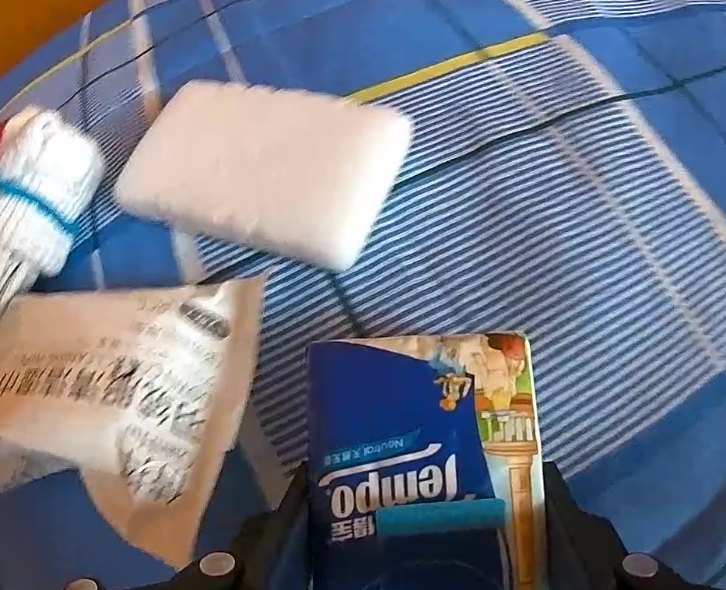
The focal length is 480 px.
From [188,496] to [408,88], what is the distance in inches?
6.15

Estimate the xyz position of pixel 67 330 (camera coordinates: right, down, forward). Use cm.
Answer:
(-8.4, 0.8, 11.6)

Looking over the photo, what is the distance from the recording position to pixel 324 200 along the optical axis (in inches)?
5.52

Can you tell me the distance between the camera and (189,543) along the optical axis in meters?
0.09

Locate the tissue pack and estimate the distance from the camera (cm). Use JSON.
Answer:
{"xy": [422, 463], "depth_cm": 9.2}

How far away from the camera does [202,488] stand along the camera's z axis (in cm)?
10.0

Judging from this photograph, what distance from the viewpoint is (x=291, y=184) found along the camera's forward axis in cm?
14.3

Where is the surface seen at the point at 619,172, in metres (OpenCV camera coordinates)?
(0.088, -0.045, 0.147)

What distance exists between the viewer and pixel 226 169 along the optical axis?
0.15m

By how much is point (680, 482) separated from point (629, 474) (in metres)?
0.02

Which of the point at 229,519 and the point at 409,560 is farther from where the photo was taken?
the point at 229,519

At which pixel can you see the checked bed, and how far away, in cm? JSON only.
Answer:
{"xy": [671, 268], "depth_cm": 13.0}

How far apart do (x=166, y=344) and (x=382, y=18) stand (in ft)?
0.55

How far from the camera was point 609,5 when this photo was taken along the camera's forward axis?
0.615 feet

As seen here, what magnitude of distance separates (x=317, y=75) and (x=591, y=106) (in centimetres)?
10.9

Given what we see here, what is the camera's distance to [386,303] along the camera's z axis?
0.14m

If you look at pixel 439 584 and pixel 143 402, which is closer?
pixel 439 584

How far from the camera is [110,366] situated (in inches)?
4.22

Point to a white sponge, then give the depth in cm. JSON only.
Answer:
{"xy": [267, 175], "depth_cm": 14.5}

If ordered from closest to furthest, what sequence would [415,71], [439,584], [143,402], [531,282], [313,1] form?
1. [439,584]
2. [143,402]
3. [531,282]
4. [415,71]
5. [313,1]
